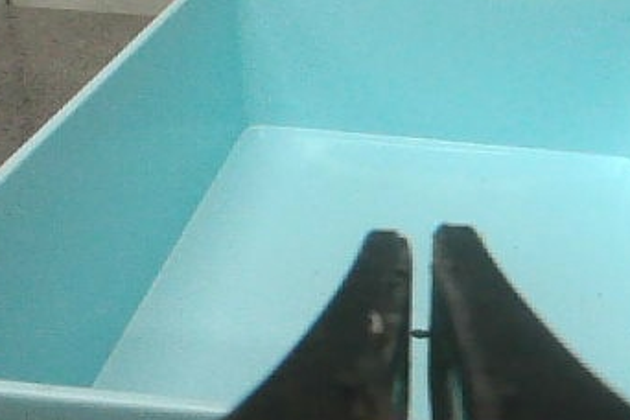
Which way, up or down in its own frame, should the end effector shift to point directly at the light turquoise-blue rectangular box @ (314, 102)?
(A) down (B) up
(A)
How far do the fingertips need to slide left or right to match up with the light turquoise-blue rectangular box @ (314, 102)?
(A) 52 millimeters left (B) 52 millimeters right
(A)
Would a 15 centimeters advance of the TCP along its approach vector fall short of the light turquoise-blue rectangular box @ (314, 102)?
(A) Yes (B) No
(A)
